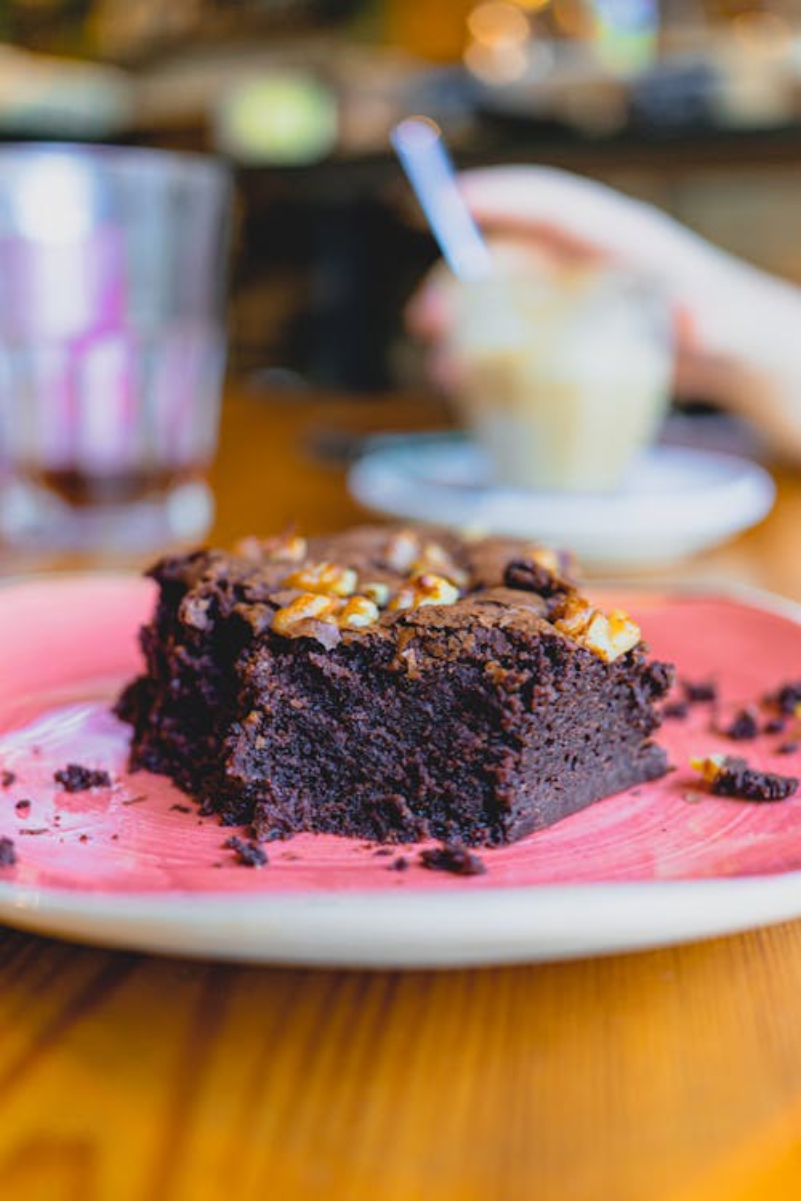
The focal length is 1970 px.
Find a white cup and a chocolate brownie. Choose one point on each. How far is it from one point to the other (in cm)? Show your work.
White cup: at (561, 373), depth ≈ 61.6 cm
Chocolate brownie: at (391, 686), depth ≈ 38.7 cm
Gap across the image ≈ 10.2 cm
Depth gap = 61.6 − 38.7 = 22.9 cm
Total distance = √(gap across the image² + depth gap²) = √(10.2² + 22.9²) = 25.1 cm
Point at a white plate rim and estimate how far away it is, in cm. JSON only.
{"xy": [566, 508], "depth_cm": 56.3}
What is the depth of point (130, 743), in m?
0.409
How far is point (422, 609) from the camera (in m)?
0.387
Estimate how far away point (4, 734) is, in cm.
40.9
